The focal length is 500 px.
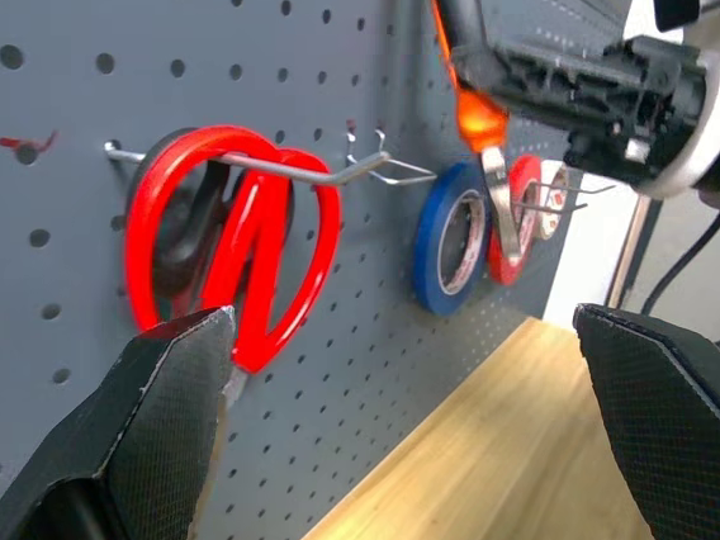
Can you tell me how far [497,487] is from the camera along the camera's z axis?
0.409 m

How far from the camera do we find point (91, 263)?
159 millimetres

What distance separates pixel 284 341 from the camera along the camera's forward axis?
0.210 m

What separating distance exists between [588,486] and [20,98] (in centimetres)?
47.1

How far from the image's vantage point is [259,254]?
167mm

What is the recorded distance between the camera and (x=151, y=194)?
13.4cm

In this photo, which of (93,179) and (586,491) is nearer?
(93,179)

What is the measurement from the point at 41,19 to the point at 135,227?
0.059 meters

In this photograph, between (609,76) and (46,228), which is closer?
(46,228)

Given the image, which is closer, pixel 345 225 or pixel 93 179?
pixel 93 179

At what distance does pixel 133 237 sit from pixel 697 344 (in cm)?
13.0

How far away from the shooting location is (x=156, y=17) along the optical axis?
0.505 feet

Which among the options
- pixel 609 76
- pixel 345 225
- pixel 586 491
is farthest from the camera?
pixel 586 491

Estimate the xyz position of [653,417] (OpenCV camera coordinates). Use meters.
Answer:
(0.045, 0.023, 0.077)

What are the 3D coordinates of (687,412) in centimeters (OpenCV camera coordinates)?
(4.6, 2.0, 6.9)

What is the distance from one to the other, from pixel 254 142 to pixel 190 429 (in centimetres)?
10.2

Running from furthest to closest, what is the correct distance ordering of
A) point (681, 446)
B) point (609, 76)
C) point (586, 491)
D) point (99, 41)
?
point (586, 491), point (609, 76), point (99, 41), point (681, 446)

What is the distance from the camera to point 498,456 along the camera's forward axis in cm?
44.0

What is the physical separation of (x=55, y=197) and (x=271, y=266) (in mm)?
68

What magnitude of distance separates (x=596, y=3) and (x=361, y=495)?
487 millimetres

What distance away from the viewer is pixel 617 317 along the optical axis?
3.55 inches

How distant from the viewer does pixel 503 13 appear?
332 mm

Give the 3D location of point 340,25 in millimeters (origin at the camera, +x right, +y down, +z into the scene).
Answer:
(-9, -107, 220)
